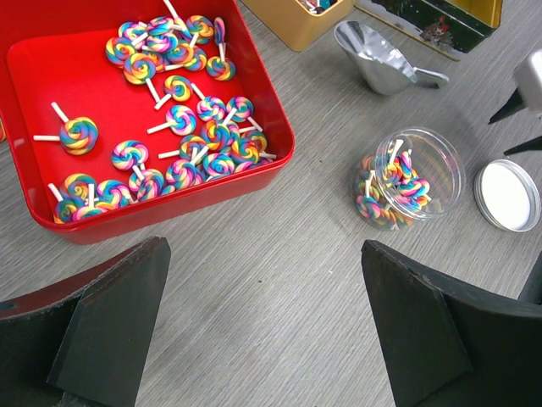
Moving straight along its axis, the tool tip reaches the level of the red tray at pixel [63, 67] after 19 cm.
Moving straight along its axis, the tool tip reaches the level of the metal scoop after 22 cm.
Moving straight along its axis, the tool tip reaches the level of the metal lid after 17 cm.
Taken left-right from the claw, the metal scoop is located 11 cm right.
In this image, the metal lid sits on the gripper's right.
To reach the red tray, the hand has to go left.
